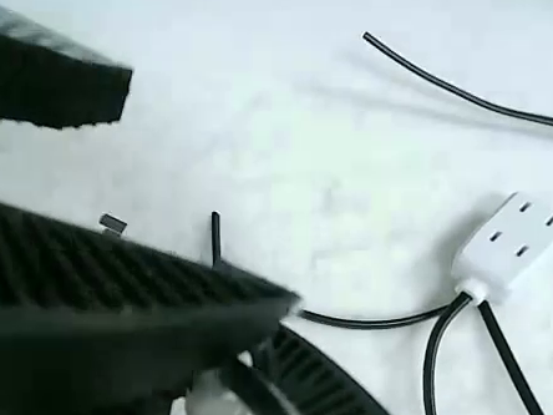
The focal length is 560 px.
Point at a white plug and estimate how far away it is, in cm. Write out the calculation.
Pixel: (521, 232)
Edge pixels: (482, 226), (528, 269)
Size in the image = √((528 − 482)² + (269 − 226)²) = 63 px
Physical size ≈ 2.6 cm
Distance = focal length × physical size ÷ size in the image = 560 × 2.6 ÷ 63 = 23.1 cm
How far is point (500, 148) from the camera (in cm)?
28.2
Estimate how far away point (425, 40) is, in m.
0.319
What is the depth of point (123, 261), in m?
0.069
